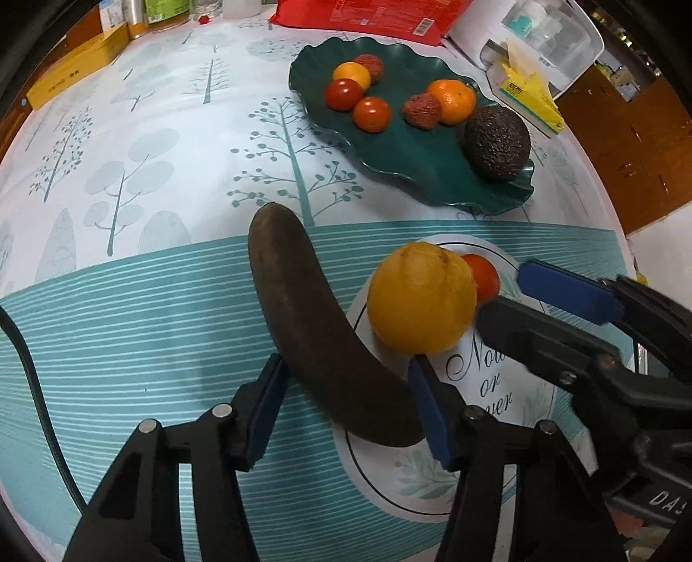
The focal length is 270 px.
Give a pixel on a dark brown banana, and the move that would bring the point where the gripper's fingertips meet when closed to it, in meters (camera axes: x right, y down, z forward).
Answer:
(316, 329), offset (-0.011, -0.020, -0.026)

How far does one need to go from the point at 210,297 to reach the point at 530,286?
16.2cm

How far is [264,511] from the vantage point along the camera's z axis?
103 mm

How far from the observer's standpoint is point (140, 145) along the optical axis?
13.2 cm

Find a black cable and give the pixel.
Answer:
(35, 389)

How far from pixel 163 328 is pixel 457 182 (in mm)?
219

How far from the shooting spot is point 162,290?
119mm

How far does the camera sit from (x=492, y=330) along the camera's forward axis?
0.080 metres

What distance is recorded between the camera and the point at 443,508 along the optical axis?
12.4 centimetres

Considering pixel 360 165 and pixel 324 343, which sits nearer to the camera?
pixel 324 343

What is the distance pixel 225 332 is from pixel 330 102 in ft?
0.561

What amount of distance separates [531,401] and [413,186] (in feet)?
0.627

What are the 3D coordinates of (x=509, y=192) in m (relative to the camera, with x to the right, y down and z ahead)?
(0.140, -0.085, 0.182)

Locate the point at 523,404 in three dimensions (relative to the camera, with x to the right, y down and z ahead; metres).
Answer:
(0.138, 0.086, 0.157)

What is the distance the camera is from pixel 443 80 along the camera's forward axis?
16.6 cm

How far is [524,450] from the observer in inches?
2.17

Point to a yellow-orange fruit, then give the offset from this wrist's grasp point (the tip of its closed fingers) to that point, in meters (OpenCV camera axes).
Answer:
(422,298), offset (0.031, -0.032, -0.030)

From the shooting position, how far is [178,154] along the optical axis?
138 millimetres

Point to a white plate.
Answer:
(530, 371)

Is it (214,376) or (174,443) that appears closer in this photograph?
(174,443)

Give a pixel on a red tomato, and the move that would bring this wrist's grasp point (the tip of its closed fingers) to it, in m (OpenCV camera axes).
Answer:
(482, 277), offset (0.081, -0.044, 0.009)

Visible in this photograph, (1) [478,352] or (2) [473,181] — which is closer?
(1) [478,352]
